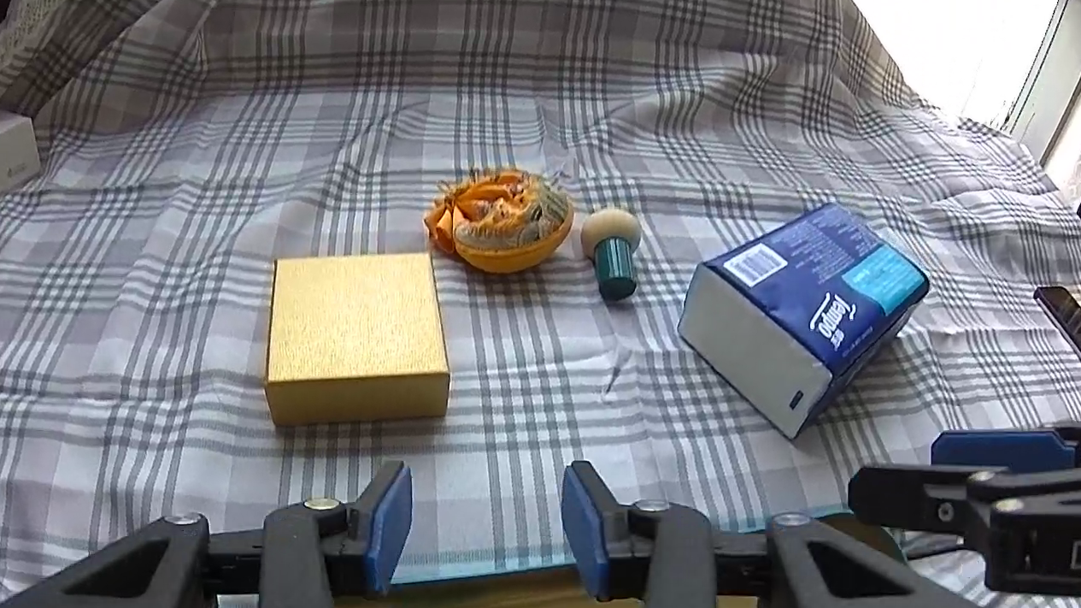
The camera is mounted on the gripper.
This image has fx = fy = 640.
(1) Ignore everything else; how wide is the gold box near (354,343)?
[A] 9 centimetres [B] 18 centimetres [C] 4 centimetres
Solution: A
(2) How far from the camera would you say the blue tissue pack near (790,312) is?
[A] 32 centimetres [B] 15 centimetres [C] 21 centimetres
Solution: A
(3) Which object, the gold box near (354,343) or the plaid cloth near (273,80), has more distance to the camera?
[A] the plaid cloth [B] the gold box
Solution: A
